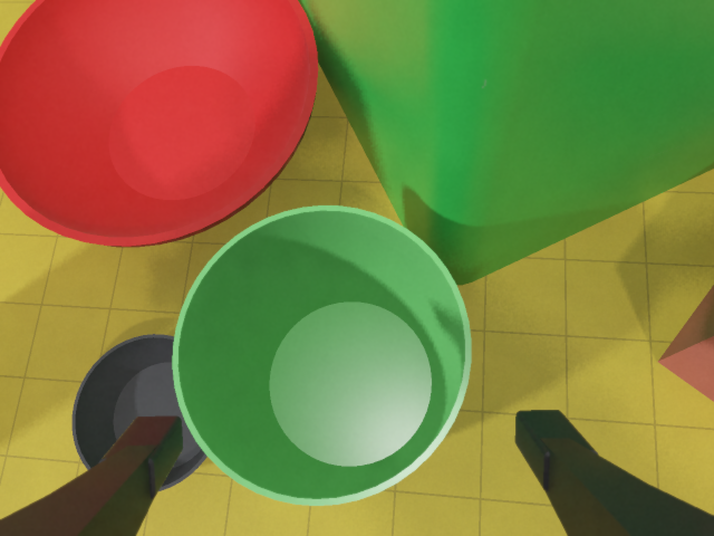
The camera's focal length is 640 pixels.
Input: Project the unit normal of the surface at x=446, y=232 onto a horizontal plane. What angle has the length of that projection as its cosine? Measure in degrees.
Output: 0
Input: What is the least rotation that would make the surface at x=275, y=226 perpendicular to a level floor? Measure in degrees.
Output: 2
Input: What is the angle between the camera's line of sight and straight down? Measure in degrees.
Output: 18
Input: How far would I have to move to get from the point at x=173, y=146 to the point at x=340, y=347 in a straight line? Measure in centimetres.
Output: 11.0
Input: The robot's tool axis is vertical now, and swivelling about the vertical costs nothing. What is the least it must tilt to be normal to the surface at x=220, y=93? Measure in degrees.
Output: 0
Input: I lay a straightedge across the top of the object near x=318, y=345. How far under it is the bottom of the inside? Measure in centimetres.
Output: 6.8
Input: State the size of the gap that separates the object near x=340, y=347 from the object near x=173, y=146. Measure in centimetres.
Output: 2.7
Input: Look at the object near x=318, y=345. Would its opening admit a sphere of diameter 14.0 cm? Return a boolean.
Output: false
